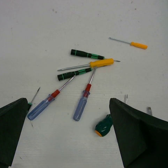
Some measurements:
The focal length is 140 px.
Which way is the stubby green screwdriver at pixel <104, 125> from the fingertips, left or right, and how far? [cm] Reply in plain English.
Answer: Taken left-right from the claw, the stubby green screwdriver at pixel <104, 125> is located 8.1 cm to the right.
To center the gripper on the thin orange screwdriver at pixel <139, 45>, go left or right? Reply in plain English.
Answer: In the photo, the thin orange screwdriver at pixel <139, 45> is found to the right of the gripper.
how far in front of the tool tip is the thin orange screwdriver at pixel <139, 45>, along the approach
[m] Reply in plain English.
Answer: Only counting the approach direction, the thin orange screwdriver at pixel <139, 45> is forward of the fingertip plane by 0.270 m.
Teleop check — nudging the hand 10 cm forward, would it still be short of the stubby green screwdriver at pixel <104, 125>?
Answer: no
